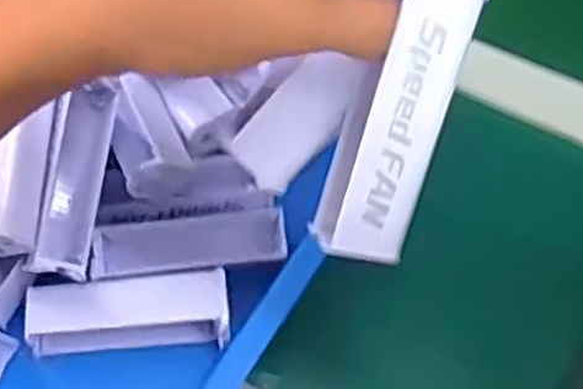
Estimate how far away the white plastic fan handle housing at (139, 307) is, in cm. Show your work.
Opposite edges: (24, 318), (228, 307)
Actual size ≈ 10.4 cm
Size in pixels = √((228 − 24)² + (318 − 307)²) = 204 px
Focal length ≈ 810 px
Distance from the camera = focal length × actual size / size in pixels = 810 × 10.4 / 204 = 41.3 cm
